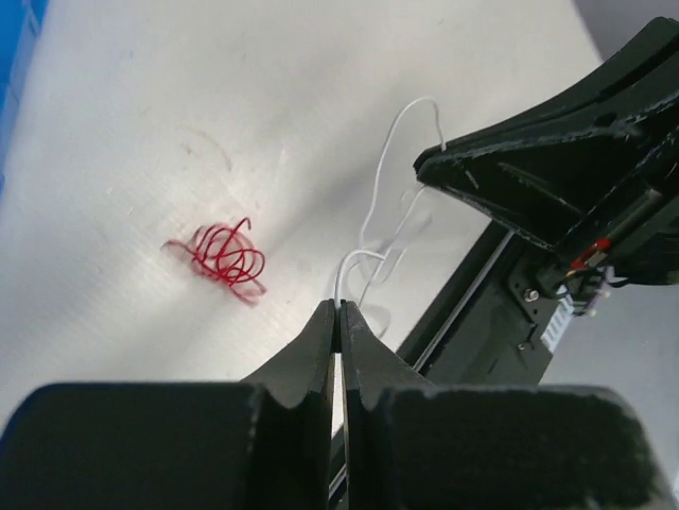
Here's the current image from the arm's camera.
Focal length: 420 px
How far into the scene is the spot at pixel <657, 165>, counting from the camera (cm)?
17.7
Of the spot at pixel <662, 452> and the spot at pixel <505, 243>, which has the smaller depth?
spot at pixel <505, 243>
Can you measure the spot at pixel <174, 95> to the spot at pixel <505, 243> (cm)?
34.0
